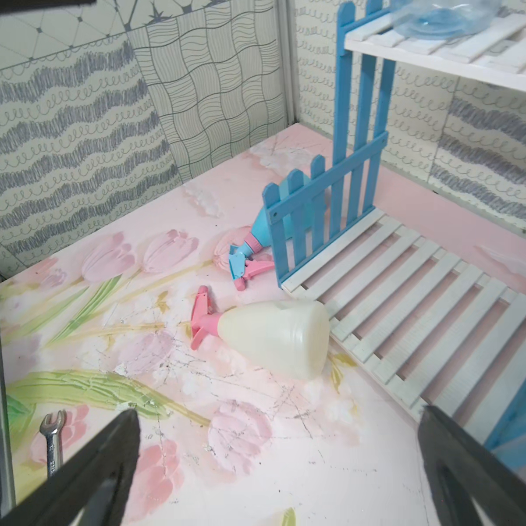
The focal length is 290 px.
Moving forward 40 centimetres along where it's aimed, does the hand stay short of the wrench at pixel column 53, row 424?
1. No
2. Yes
Answer:
1.
Figure out whether the wrench at pixel column 53, row 424 lies left or right of the hand.
1. right
2. left
Answer:
2.
From what the wrist cam shows, up or down to be dead-on the wrench at pixel column 53, row 424?
1. down
2. up
Answer:
1.
